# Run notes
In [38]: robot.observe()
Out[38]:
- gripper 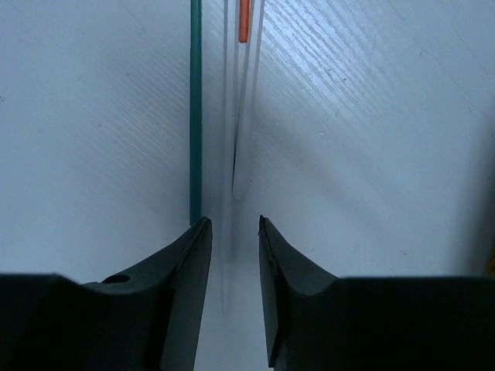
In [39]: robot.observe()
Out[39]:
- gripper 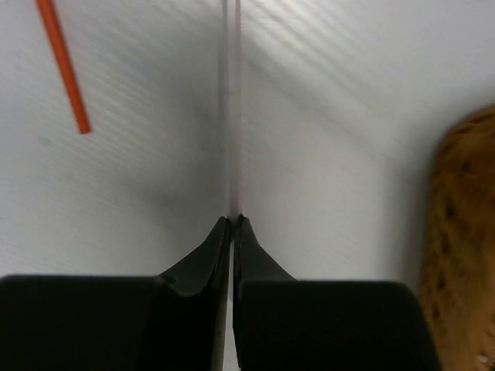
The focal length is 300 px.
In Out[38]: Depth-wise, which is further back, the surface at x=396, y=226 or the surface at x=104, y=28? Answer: the surface at x=396, y=226
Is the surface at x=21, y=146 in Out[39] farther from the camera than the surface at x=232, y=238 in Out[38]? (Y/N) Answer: N
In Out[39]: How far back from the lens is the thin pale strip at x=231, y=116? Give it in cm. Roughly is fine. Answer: around 13 cm
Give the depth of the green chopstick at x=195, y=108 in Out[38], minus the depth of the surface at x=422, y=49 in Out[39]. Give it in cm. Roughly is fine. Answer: 4 cm
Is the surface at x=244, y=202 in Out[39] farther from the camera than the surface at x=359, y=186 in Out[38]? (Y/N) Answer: N
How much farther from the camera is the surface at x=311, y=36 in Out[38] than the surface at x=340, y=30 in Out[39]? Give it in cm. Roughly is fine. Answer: 4 cm
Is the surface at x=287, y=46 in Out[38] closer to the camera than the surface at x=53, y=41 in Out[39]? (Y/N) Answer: N
